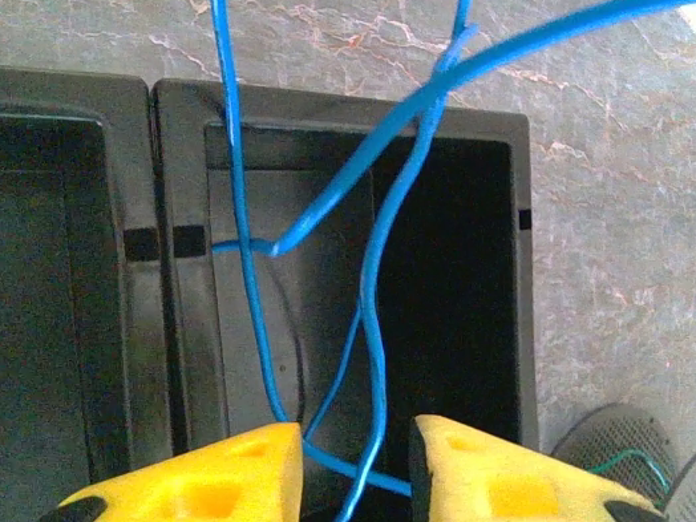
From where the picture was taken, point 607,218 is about 0.338m away.
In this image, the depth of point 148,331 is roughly 0.108m.
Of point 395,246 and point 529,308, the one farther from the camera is point 395,246.
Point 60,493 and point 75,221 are 0.090m apart.
